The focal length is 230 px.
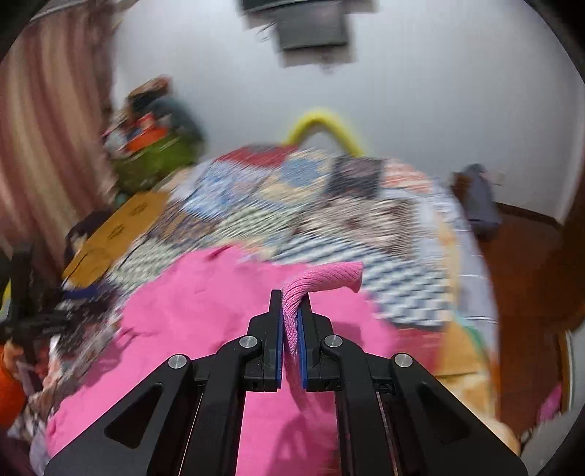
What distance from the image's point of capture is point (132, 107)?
3.939 feet

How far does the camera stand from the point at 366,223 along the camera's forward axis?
42.8cm

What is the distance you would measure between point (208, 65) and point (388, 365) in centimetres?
171.4

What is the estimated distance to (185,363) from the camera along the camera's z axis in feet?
0.209

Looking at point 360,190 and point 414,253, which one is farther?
point 360,190

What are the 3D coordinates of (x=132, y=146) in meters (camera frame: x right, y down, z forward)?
(-1.061, -0.669, 1.198)

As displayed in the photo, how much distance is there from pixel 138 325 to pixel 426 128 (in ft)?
4.926

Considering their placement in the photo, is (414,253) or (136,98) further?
(136,98)

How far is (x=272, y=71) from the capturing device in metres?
1.070

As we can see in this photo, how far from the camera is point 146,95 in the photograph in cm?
111.7

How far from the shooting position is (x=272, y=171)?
649 mm

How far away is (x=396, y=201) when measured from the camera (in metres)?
0.468

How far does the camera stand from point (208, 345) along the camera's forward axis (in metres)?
0.240

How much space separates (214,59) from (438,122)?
145.3 centimetres

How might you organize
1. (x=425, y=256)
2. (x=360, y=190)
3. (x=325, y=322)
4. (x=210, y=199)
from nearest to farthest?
(x=325, y=322), (x=425, y=256), (x=360, y=190), (x=210, y=199)

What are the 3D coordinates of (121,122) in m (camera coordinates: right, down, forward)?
(-1.365, -1.003, 1.313)

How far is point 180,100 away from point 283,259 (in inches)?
60.88
